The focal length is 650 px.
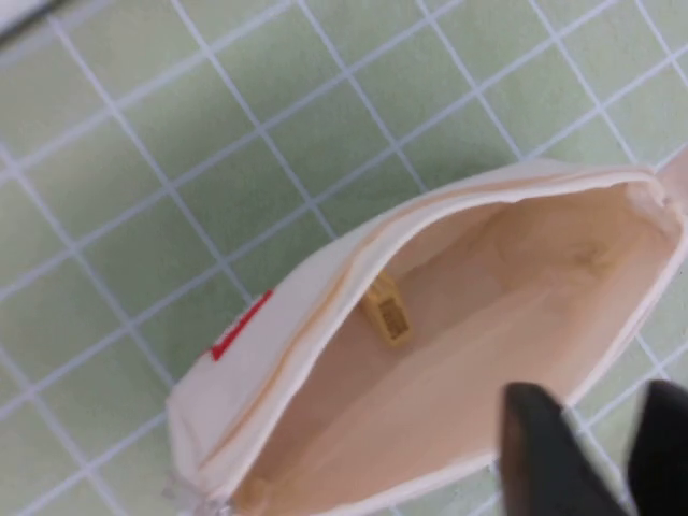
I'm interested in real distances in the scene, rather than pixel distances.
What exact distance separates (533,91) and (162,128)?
0.183 metres

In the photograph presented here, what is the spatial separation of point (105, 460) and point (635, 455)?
0.766 ft

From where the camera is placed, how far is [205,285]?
0.966 feet

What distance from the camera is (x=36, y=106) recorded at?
0.285m

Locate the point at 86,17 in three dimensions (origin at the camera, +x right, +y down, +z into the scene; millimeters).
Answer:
(-112, -111, 291)

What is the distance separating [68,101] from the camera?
28.7cm

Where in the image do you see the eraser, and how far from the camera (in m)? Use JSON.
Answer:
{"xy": [387, 312], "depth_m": 0.288}

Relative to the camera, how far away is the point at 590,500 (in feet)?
0.249

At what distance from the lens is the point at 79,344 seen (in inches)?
11.18

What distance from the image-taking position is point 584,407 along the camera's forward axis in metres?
0.319

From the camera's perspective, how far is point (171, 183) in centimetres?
29.4

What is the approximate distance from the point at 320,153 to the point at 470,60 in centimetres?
9.0

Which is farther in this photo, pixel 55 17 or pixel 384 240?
pixel 55 17

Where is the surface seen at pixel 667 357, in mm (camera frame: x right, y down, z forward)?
(164, 46, 329)

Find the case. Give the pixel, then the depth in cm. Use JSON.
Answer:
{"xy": [259, 356], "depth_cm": 21.8}

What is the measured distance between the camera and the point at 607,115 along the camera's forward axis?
335mm

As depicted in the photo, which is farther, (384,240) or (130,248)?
(130,248)

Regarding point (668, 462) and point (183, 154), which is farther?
point (183, 154)

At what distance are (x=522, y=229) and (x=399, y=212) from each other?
88 mm
